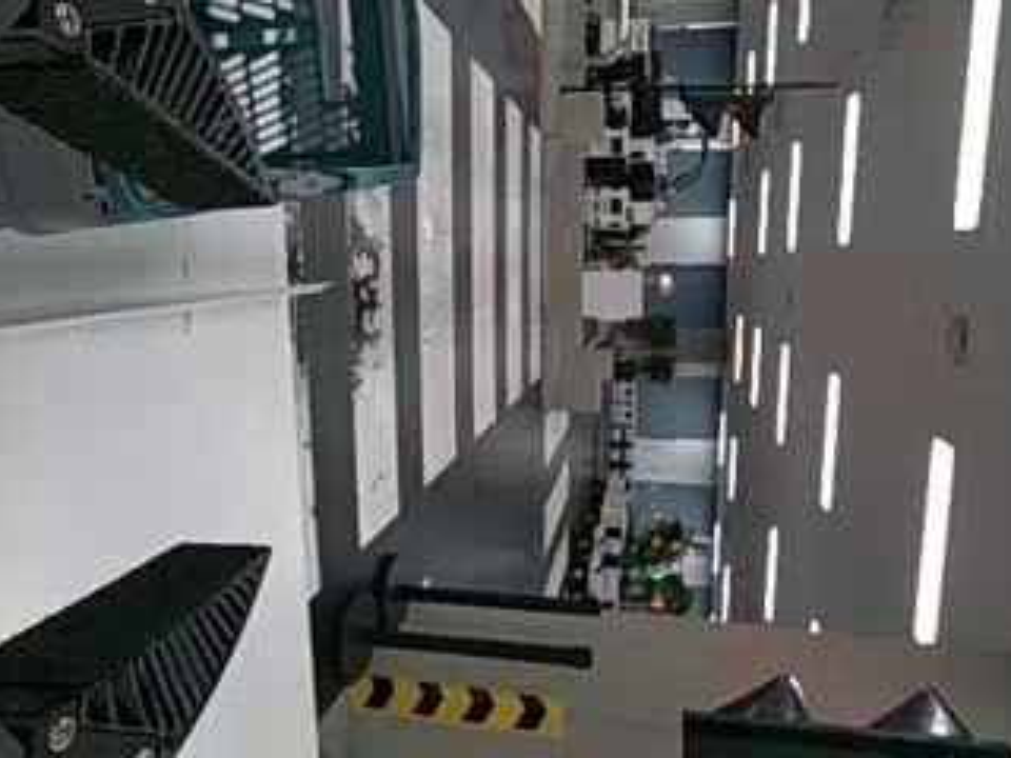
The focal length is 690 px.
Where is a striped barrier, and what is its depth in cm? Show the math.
Position in the image: (469, 705)
Endpoints: (349, 692), (562, 718)
Apparent span = √((562 − 349)² + (718 − 692)²) = 215 px
True span ≈ 79.5 cm
Depth = focal length × true span / apparent span = 690 × 79.5 / 215 = 255.1 cm
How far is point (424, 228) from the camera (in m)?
3.19
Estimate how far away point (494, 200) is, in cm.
449.8
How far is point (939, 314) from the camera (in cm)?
391.5
